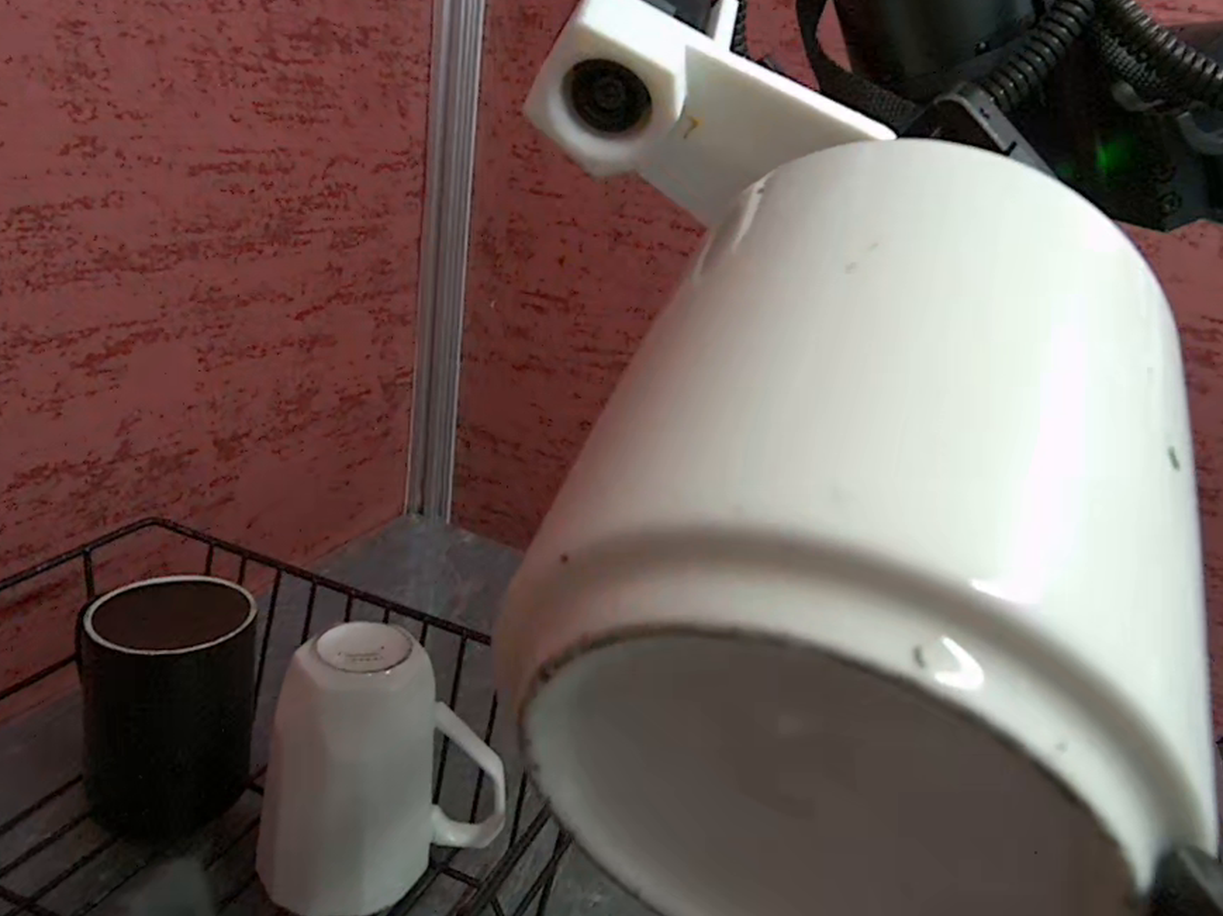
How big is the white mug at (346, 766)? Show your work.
Real size ≈ 11.9 cm
Edges: (287, 669), (416, 880)
Apparent size = sqrt((416 - 287)^2 + (880 - 669)^2) = 247 px
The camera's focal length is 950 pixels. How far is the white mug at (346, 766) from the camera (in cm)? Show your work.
Depth = focal length * real size / apparent size = 950 * 11.9 / 247 = 45.8 cm
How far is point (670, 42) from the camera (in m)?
0.221
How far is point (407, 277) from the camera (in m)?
0.913
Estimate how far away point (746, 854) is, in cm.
11.0
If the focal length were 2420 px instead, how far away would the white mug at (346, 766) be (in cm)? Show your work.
Depth = focal length * real size / apparent size = 2420 * 11.9 / 247 = 116.6 cm
